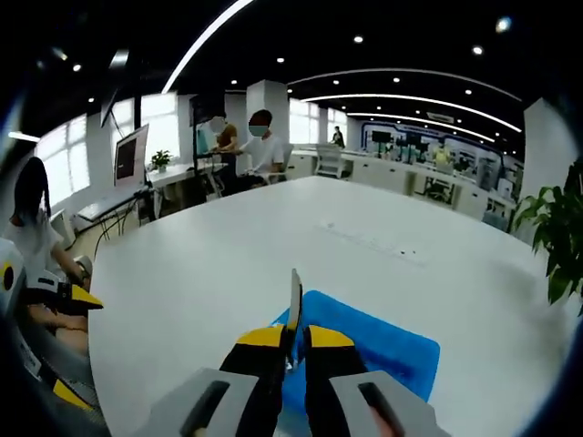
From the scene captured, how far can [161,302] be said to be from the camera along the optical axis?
0.24 metres

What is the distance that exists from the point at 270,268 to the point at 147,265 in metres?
0.28

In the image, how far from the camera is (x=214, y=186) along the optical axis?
202.0 cm

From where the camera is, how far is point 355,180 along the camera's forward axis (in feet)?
8.12

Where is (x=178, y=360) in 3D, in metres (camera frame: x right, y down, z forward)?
(-0.140, 0.155, 0.161)

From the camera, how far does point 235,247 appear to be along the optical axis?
0.40 meters

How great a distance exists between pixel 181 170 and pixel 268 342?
93.92 inches

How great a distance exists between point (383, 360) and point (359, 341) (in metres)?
0.04

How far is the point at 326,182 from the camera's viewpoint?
966 millimetres

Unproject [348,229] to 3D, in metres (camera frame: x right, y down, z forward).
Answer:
(0.137, -0.003, 0.474)

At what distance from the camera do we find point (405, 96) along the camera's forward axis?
9.216ft

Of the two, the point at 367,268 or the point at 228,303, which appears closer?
the point at 228,303

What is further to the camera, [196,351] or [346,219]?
[346,219]

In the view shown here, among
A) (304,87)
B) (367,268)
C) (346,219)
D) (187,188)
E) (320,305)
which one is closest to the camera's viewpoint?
(320,305)

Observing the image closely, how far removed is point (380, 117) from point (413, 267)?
6196 millimetres

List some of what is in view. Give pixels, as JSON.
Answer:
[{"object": "tweezers", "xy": [293, 299]}]

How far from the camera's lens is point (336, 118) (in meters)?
5.20

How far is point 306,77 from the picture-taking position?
293.2cm
